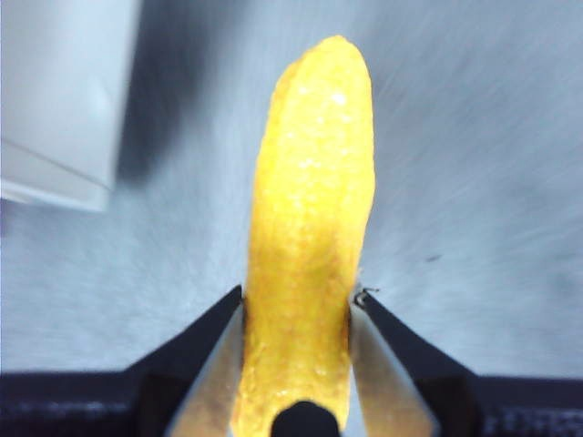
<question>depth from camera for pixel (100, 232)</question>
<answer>~25.2 cm</answer>
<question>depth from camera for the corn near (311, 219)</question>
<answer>~11.0 cm</answer>
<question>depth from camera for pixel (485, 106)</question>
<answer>~27.7 cm</answer>
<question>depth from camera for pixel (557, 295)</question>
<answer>~26.8 cm</answer>
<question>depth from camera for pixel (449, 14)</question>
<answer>~28.2 cm</answer>
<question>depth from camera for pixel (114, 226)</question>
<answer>~25.3 cm</answer>
